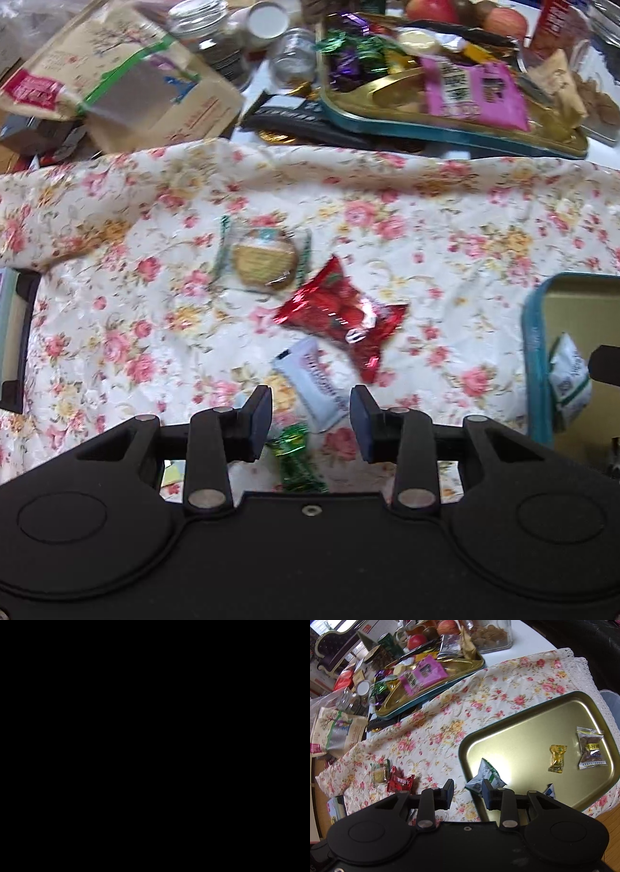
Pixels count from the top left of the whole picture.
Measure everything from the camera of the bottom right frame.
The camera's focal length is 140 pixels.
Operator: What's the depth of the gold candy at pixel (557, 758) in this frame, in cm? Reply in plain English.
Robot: Seen from the camera, the gold candy at pixel (557, 758) lies at a depth of 22.6 cm.
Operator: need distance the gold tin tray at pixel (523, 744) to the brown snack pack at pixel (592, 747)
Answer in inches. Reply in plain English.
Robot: In the real scene, the gold tin tray at pixel (523, 744) and the brown snack pack at pixel (592, 747) are separated by 5.4 in, point to point.
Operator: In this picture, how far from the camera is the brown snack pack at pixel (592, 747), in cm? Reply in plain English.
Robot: From the lens, the brown snack pack at pixel (592, 747) is about 19.0 cm away.
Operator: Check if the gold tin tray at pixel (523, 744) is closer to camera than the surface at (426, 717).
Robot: yes
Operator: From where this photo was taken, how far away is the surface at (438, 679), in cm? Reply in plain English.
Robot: Measured from the camera, the surface at (438, 679) is 29.6 cm away.
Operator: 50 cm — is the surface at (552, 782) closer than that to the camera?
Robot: yes
